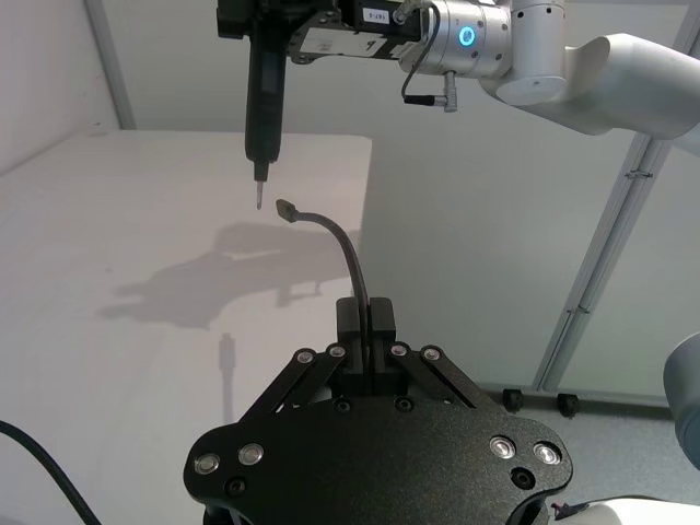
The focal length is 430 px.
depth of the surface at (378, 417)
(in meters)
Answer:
0.115m
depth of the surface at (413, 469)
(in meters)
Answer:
0.100m
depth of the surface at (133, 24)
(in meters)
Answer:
0.797m
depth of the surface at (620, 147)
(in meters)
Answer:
0.859m
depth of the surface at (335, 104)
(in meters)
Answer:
0.856m
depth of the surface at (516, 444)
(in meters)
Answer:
0.106m
